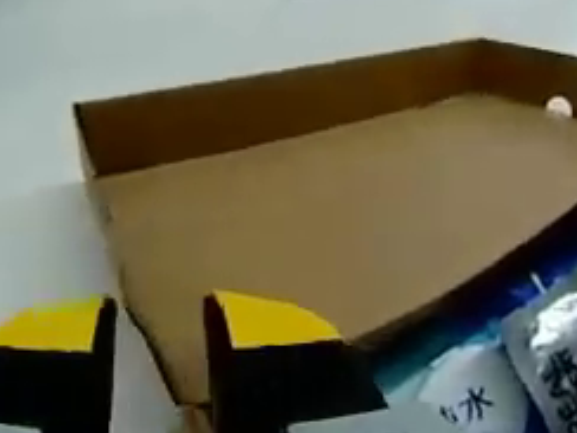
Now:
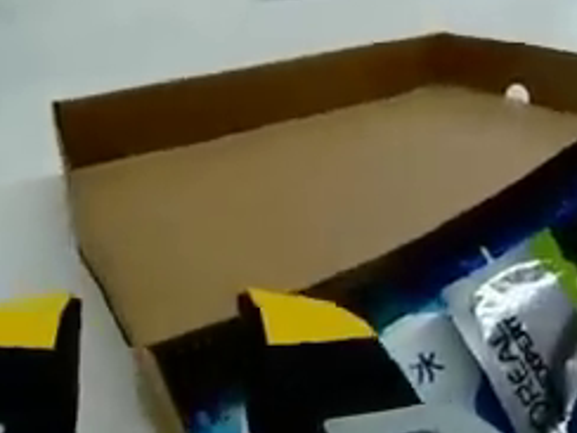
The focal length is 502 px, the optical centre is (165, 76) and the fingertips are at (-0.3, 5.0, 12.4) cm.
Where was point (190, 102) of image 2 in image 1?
[223, 107]
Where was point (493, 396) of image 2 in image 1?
out of view
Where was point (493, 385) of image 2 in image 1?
[546, 422]
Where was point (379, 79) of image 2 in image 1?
[418, 87]
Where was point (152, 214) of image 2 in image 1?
[181, 222]
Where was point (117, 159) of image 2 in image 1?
[146, 168]
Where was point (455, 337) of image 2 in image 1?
[506, 371]
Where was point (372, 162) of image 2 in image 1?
[422, 181]
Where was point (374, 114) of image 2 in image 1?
[411, 123]
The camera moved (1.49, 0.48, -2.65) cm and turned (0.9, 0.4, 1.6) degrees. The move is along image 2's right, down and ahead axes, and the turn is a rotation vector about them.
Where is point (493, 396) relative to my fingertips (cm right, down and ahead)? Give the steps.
Same point in image 1: out of view, so can't triangulate
Depth by eye ≈ 14.7 cm
Right of the camera ≈ 14.1 cm
Down from the camera ≈ 13.7 cm
Offset = (right, down, depth) - fingertips = (14.1, 13.7, 14.7) - (-0.3, 5.0, 12.4) = (14.4, 8.7, 2.3) cm
Between the fingers? no
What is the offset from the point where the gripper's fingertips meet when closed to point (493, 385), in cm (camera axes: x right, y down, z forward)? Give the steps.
Same point in image 1: (546, 422)
Lens distortion: too large to triangulate
Depth by eye ≈ 13.5 cm
Right of the camera ≈ 12.8 cm
Down from the camera ≈ 12.0 cm
Offset = (right, down, depth) - fingertips = (12.8, 12.0, 13.5) - (-0.3, 5.0, 12.4) = (13.1, 7.0, 1.1) cm
Between the fingers? no
